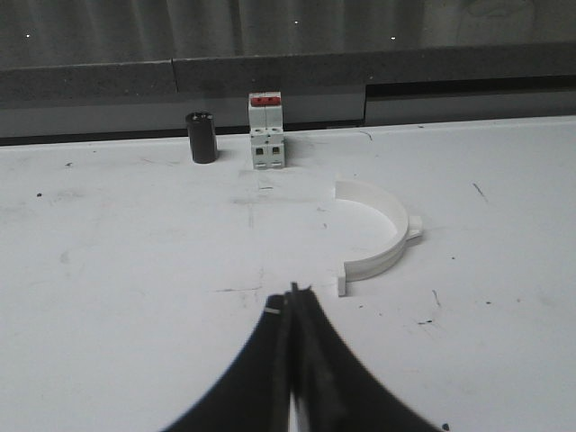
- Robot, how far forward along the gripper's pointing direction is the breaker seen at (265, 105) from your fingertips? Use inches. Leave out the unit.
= 14.7
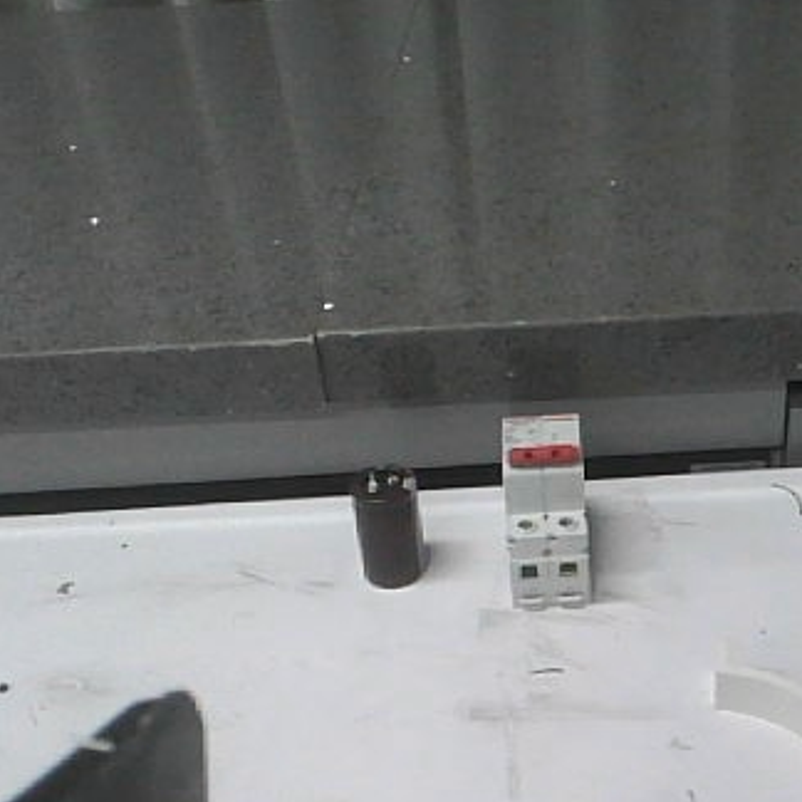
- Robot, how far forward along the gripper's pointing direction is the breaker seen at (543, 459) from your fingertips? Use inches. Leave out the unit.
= 15.3
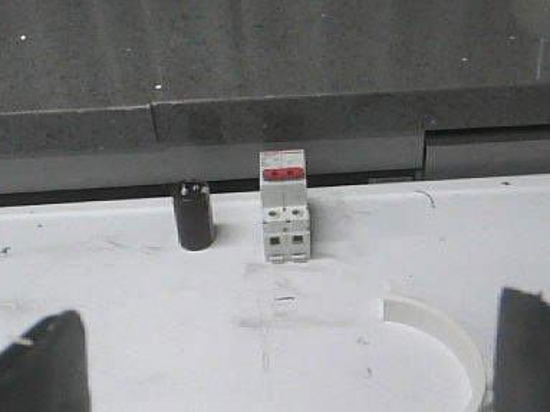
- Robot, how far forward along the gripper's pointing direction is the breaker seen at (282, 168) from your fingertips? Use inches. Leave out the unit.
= 15.5
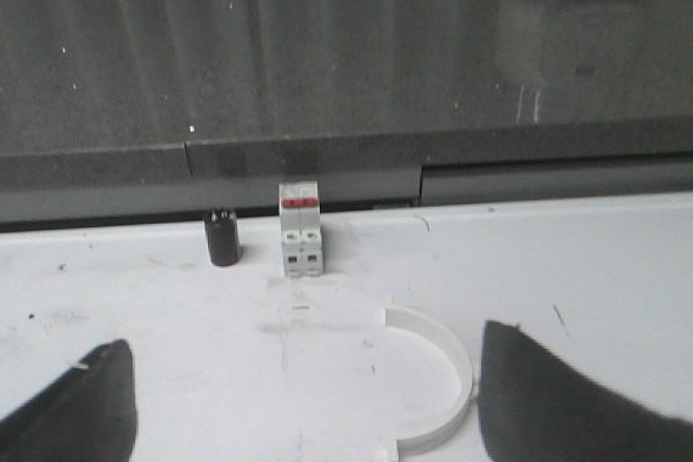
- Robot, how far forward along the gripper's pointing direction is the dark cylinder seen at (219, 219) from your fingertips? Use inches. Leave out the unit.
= 15.7
